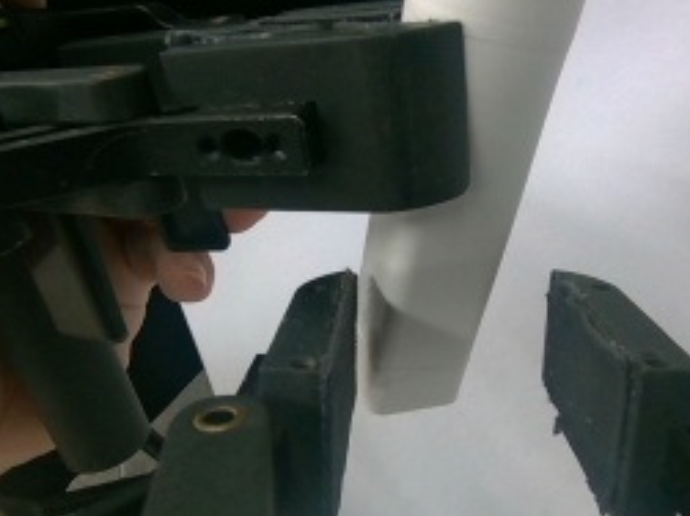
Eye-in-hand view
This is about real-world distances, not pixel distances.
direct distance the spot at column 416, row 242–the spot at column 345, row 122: 4.2 cm
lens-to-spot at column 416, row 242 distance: 10.2 cm
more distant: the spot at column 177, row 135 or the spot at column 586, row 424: The spot at column 586, row 424
